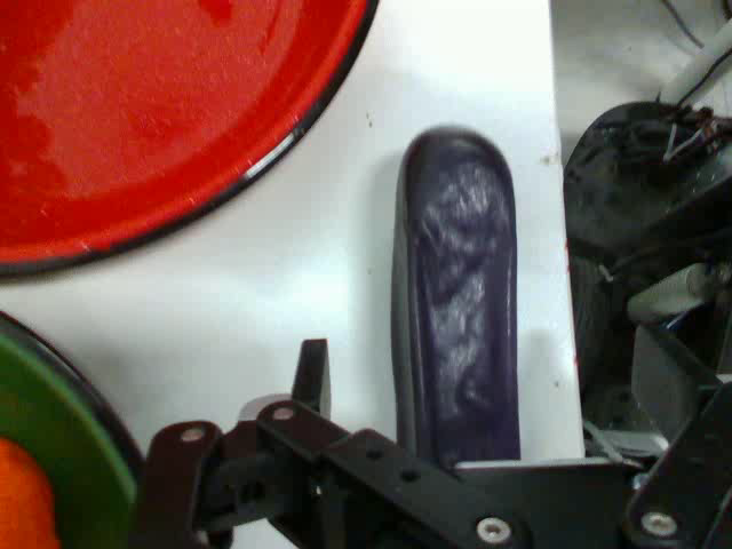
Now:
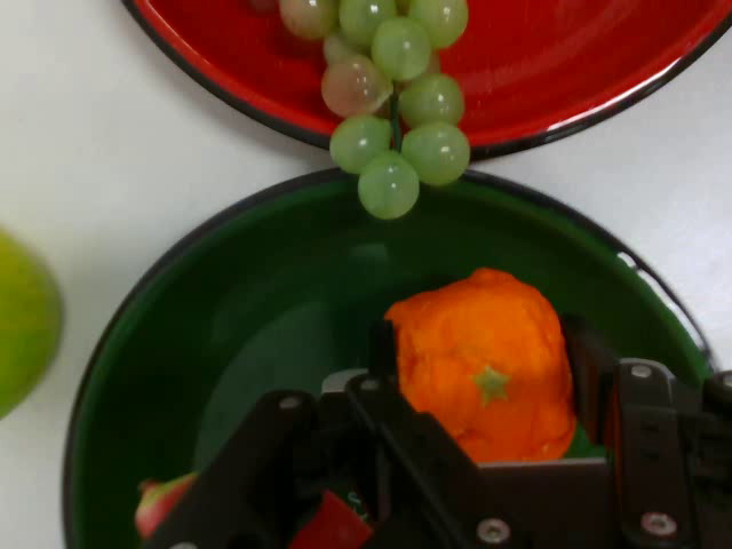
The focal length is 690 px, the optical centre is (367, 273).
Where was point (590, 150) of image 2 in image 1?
[139, 282]
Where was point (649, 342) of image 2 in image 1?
[109, 497]
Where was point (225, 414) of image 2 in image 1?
out of view
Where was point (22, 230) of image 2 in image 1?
out of view
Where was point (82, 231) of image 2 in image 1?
out of view
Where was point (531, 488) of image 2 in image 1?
on the gripper
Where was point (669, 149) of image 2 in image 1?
[217, 295]
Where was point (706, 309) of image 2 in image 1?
hidden
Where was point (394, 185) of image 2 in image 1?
out of view
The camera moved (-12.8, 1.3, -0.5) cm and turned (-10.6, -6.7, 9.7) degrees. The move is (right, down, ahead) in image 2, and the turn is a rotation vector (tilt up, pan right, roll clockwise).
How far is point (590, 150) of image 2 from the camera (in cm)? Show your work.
In image 1: (139, 282)
Lens distortion: small
With the camera's turn undone = (139, 282) rotated by (10.6, 6.7, -9.7) degrees = (218, 186)
Disparity in x = 218 - 590 = -372 px
Pixels from centre = 218 - 367 = -149 px
Depth = (focal length × move right - pixels from centre × move ahead) / disparity = (690 × (-12.8) - (-149) × (-0.5)) / (-372) = (-8832 - 74.5) / (-372) = -8906.5 / (-372) = 23.9 cm
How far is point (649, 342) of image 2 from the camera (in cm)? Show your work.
In image 1: (109, 497)
Lens distortion: small
With the camera's turn undone = (109, 497) rotated by (10.6, 6.7, -9.7) degrees = (234, 388)
Disparity in x = 234 - 649 = -415 px
Pixels from centre = 234 - 367 = -133 px
Depth = (focal length × move right - pixels from centre × move ahead) / disparity = (690 × (-12.8) - (-133) × (-0.5)) / (-415) = (-8832 - 66.5) / (-415) = -8898.5 / (-415) = 21.4 cm
